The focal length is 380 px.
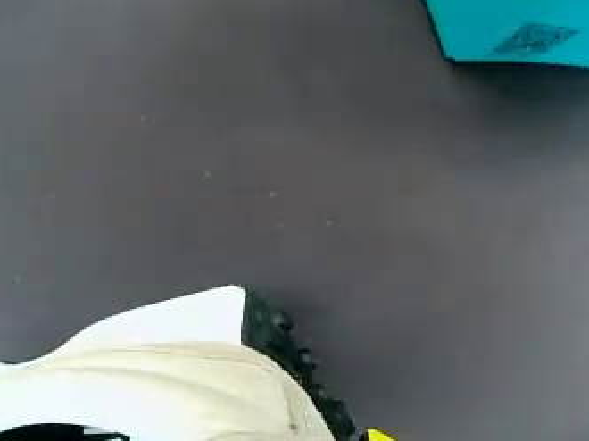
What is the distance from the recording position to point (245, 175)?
19.7cm

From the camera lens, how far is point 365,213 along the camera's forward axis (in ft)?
0.648

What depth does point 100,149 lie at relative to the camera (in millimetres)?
197

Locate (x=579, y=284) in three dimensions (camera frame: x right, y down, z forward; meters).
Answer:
(0.191, 0.035, 0.198)

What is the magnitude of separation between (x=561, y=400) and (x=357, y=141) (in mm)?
229

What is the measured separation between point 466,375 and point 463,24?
206 millimetres

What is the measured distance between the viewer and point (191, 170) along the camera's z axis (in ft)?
0.647

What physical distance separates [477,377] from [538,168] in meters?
0.138

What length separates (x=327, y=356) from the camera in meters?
0.196

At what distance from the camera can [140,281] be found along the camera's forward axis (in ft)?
0.644

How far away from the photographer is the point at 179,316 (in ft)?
0.379

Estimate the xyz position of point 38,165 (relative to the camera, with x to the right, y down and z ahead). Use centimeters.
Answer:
(-16.2, -4.3, 19.7)

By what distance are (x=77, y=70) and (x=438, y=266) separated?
252 millimetres

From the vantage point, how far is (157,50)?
0.198 meters

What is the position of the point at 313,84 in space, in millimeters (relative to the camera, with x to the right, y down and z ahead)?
(9, -75, 198)

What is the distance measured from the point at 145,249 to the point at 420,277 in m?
0.153

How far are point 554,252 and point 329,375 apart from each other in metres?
0.163

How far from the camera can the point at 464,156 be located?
0.199 m
